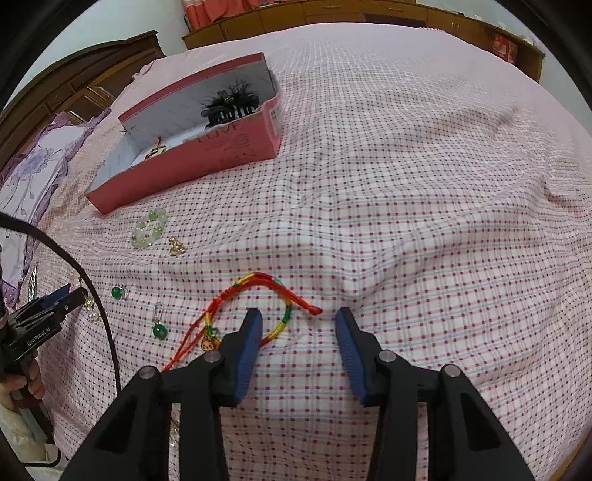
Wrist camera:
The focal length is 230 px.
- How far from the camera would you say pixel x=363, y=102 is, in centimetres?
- About 20.9 centimeters.
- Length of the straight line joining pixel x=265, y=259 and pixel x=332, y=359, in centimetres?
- About 7.0 centimeters.
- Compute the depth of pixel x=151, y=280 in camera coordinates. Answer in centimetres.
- About 14.4 centimeters.
